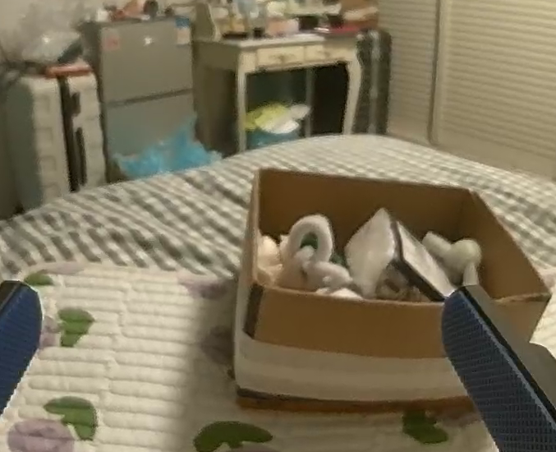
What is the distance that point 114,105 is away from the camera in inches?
68.51

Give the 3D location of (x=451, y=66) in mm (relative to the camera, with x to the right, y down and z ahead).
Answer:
(924, -806, 2460)

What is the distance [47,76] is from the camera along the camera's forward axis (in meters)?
1.542

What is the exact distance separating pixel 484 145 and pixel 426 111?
1.297ft

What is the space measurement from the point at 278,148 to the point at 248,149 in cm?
148.0

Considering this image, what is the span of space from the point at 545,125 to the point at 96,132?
6.562 feet

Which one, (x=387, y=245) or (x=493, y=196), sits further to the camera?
(x=493, y=196)

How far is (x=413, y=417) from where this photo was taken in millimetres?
357

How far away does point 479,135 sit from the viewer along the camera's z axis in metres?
2.469

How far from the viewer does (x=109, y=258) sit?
0.470 m

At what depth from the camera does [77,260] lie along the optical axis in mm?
462

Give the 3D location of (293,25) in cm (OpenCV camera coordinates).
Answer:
(8.3, -93.1, 224.9)

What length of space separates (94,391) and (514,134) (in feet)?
7.977

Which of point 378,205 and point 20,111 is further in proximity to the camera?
point 20,111

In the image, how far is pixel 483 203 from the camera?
0.449m

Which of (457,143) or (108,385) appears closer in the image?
(108,385)

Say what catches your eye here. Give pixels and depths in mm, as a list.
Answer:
- open cardboard box (356, 320): 305 mm
- dark wrapped packet (406, 260): 356 mm

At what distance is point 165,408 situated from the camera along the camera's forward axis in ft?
1.103
